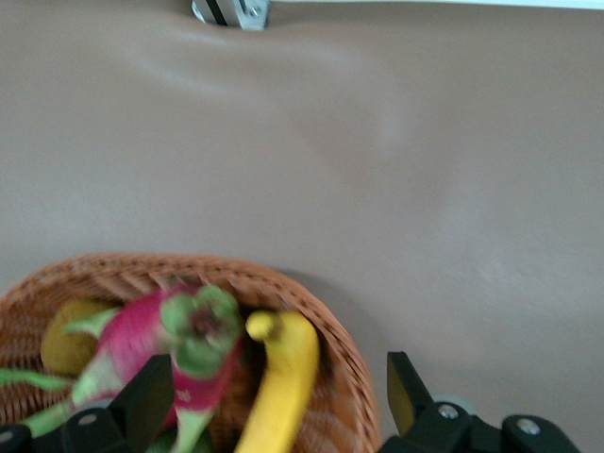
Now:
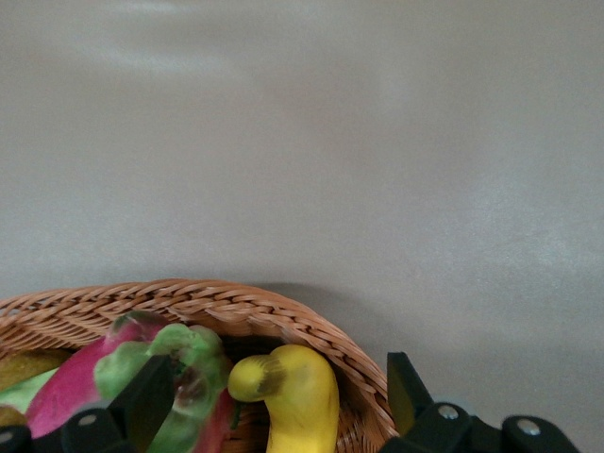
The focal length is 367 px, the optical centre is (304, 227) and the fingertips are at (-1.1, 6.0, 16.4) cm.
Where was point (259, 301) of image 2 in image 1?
[268, 277]
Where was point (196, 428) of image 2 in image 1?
[221, 357]
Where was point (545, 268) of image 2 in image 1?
[485, 283]
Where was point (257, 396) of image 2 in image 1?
[265, 337]
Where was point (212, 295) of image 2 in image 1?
[234, 269]
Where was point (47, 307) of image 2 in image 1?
[111, 265]
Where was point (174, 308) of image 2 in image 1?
[205, 275]
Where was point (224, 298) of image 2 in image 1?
[242, 272]
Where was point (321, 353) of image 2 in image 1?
[309, 320]
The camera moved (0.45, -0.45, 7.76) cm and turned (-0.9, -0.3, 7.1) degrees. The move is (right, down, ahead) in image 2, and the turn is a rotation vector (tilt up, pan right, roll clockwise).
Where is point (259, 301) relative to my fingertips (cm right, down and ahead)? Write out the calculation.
Same point in image 1: (268, 277)
Lens distortion: small
With the camera's turn undone = (268, 277) rotated by (0.9, 0.3, -7.1) degrees = (276, 275)
Shift in y = 275 − 301 = -26 px
Pixels from centre = 275 − 227 = 48 px
Depth = (focal length × move down − pixels from centre × move ahead) / shift = (367 × (-0.45) − 48 × 7.76) / (-26) = (-165.15 − 372.48) / (-26) = -537.63 / (-26) = 20.7 cm
Right of the camera = (x − centre x) × depth / focal length = (259 − 304) × 20.7 / 367 = -2.5 cm
Down from the camera = (y − centre y) × depth / focal length = (301 − 227) × 20.7 / 367 = 4.2 cm
Offset = (right, down, depth) − fingertips = (-2.5, 4.2, 20.7) − (-1.1, 6.0, 16.4) = (-1.4, -1.8, 4.3) cm
If I closed now, would that point be between the fingertips? no
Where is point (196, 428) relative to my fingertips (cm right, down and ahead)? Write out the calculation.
Same point in image 1: (221, 357)
Lens distortion: small
With the camera's turn undone = (221, 357) rotated by (0.9, 0.3, -7.1) degrees = (240, 359)
Shift in y = 359 − 428 = -69 px
Pixels from centre = 359 − 227 = 132 px
Depth = (focal length × move down − pixels from centre × move ahead) / shift = (367 × (-0.45) − 132 × 7.76) / (-69) = (-165.15 − 1024.32) / (-69) = -1189.47 / (-69) = 17.2 cm
Right of the camera ≈ -5.1 cm
Down from the camera ≈ 9.6 cm
Offset = (right, down, depth) − fingertips = (-5.1, 9.6, 17.2) − (-1.1, 6.0, 16.4) = (-4.0, 3.6, 0.8) cm
If I closed now, would that point be between the fingertips? no
